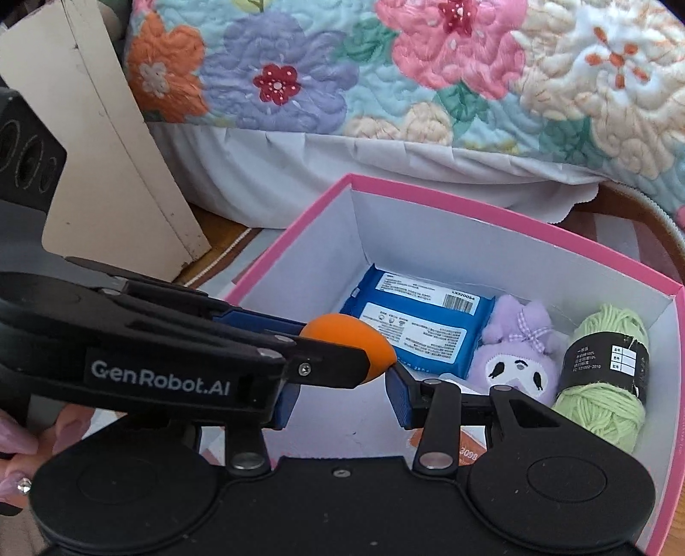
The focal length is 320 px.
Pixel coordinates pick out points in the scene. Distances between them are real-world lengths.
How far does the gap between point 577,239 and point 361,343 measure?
161mm

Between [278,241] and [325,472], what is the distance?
172 mm

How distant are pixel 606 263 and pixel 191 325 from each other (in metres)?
0.236

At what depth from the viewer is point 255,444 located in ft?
0.210

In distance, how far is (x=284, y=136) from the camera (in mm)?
298

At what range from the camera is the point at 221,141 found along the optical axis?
1.051 feet

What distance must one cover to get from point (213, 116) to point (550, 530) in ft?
1.307

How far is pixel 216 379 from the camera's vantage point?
7.3cm

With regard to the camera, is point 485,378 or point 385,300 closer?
point 485,378

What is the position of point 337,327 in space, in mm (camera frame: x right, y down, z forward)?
(-2, 13, 134)

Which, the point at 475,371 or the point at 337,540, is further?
the point at 475,371

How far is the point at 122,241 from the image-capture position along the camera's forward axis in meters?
0.291

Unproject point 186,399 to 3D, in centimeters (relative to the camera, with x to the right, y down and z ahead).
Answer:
(-3.8, 2.5, 6.8)

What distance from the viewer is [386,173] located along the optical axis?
0.981 feet

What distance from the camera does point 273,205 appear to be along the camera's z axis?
354 millimetres

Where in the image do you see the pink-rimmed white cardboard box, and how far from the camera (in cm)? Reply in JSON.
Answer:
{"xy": [450, 240], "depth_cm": 23.6}

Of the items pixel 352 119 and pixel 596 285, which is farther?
pixel 352 119

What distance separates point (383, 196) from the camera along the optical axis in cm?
24.1
